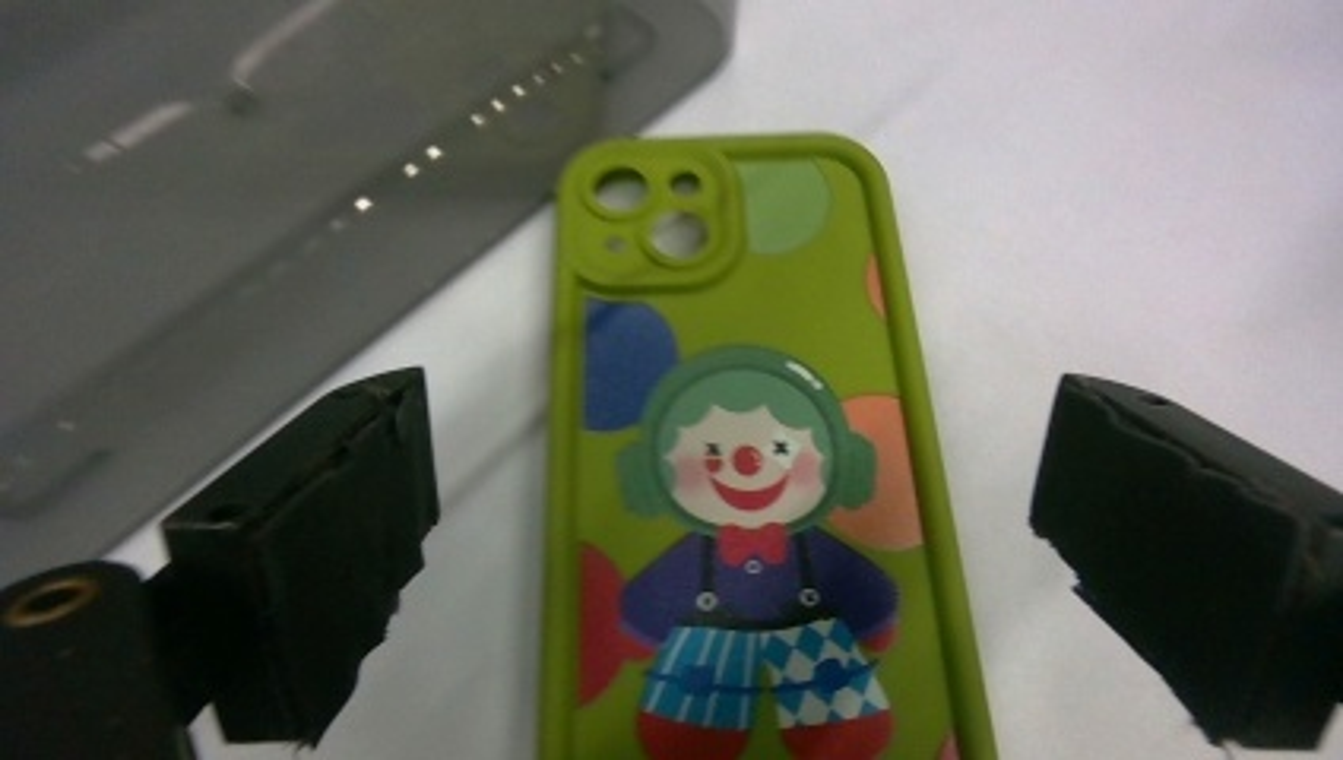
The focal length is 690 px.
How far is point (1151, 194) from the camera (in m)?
0.17
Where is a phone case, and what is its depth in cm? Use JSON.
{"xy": [758, 634], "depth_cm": 11.9}
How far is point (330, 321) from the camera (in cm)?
14.5
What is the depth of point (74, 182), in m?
0.17
